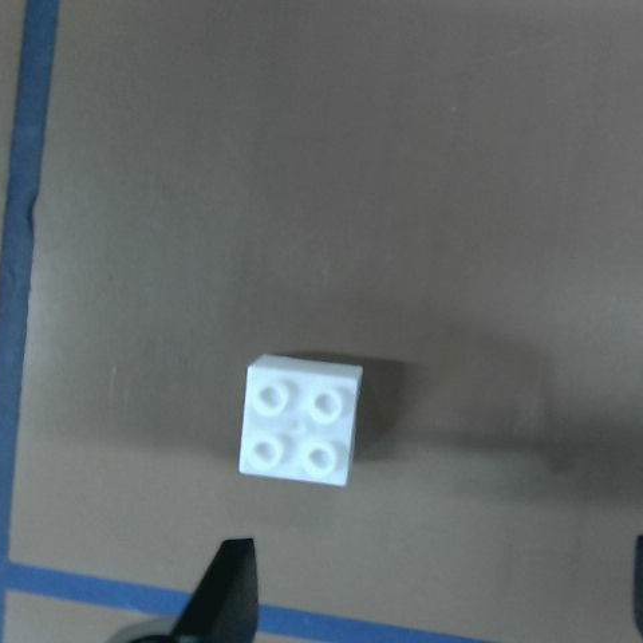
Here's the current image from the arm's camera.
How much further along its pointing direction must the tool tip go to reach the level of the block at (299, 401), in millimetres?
22 mm
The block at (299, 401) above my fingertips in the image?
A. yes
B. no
A
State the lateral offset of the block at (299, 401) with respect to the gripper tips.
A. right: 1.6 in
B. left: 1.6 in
B
